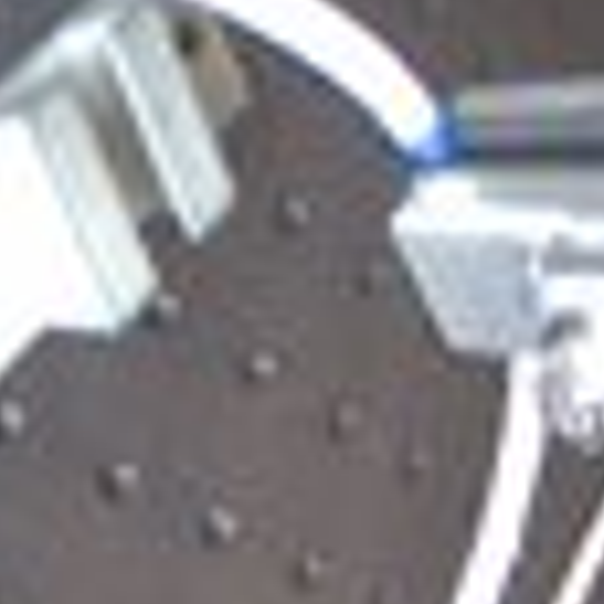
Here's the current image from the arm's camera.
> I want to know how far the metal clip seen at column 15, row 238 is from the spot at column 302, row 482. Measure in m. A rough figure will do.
0.08 meters
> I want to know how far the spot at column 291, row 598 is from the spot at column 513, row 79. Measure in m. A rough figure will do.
0.12 meters
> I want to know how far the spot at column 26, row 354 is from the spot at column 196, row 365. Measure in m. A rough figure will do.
0.04 meters
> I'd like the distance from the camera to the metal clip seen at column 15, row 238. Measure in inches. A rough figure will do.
7 inches
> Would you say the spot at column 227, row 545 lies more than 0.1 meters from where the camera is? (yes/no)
Yes
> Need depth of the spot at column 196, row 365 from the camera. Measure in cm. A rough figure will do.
21 centimeters
